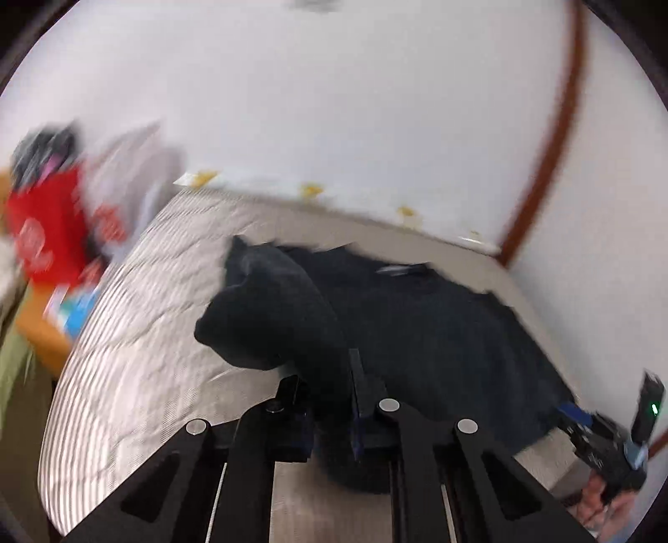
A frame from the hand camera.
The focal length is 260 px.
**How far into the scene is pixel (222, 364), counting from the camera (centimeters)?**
About 22.9 cm

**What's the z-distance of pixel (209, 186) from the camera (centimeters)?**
About 48.9 cm

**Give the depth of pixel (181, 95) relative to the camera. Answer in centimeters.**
About 38.4 cm

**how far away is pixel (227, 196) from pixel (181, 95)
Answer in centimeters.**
About 28.5 cm

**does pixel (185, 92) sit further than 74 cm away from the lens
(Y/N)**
N

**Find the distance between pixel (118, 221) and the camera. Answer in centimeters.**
About 41.1 cm

